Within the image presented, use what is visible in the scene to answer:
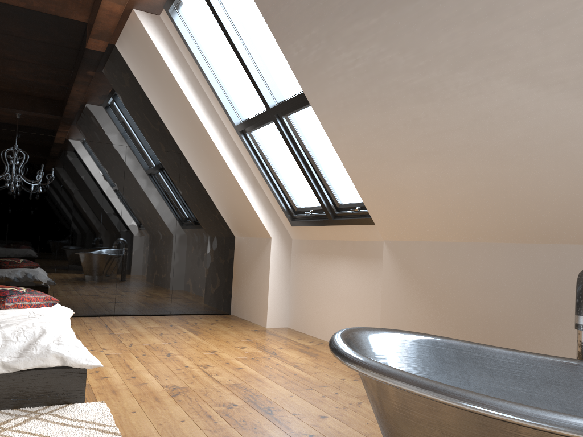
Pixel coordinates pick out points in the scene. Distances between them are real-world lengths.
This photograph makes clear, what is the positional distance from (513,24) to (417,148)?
987 millimetres

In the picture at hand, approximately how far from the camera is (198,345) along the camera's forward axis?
4444 millimetres

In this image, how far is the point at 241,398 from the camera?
3.00m

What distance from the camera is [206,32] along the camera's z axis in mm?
4711

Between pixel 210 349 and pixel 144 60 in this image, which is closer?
pixel 210 349

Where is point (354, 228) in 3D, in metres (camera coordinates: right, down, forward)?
(0.57, 0.09, 4.56)

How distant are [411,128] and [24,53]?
4602mm

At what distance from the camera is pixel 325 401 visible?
119 inches

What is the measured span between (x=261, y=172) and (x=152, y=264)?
187 centimetres

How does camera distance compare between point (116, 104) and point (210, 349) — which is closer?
point (210, 349)

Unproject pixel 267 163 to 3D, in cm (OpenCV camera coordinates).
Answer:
(-25, -58, 529)

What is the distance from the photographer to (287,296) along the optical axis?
5.72m

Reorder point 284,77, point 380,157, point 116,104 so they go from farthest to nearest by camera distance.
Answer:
point 116,104 > point 284,77 > point 380,157

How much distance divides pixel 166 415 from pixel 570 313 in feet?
6.99

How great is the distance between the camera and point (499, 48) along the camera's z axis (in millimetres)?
2252

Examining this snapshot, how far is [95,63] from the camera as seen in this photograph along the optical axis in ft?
19.2

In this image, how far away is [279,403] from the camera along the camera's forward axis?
294cm

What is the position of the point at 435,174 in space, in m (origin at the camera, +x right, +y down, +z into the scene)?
(0.87, -0.26, 3.03)

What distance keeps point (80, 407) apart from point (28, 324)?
1.79 ft

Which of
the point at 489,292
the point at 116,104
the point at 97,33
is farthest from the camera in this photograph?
the point at 116,104

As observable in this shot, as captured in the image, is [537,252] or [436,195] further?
[436,195]

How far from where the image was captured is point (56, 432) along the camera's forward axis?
7.53ft

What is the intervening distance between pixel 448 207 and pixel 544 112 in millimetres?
955
